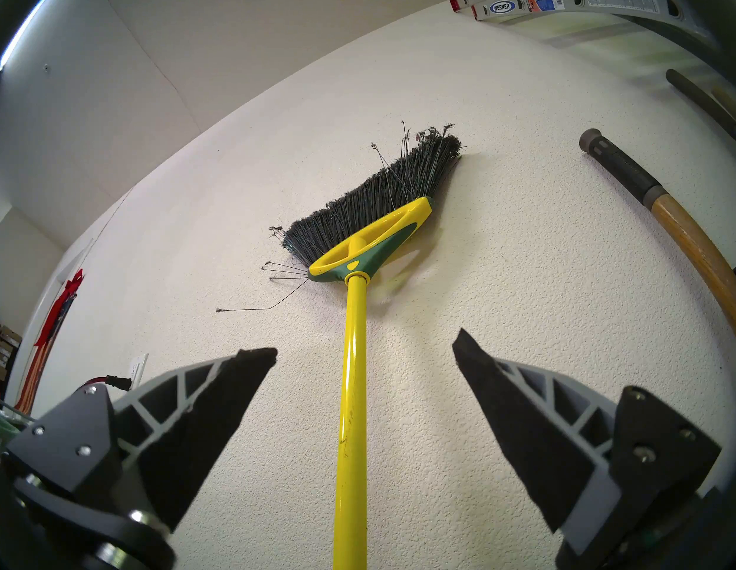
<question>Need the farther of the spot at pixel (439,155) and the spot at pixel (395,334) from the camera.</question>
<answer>the spot at pixel (439,155)</answer>
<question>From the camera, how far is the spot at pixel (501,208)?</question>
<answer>roughly 42.6 cm</answer>
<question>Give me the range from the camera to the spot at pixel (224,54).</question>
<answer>roughly 160.5 cm</answer>
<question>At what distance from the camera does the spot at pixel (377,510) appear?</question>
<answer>roughly 27.9 cm</answer>
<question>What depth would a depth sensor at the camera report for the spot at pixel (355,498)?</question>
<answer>roughly 18.4 cm</answer>
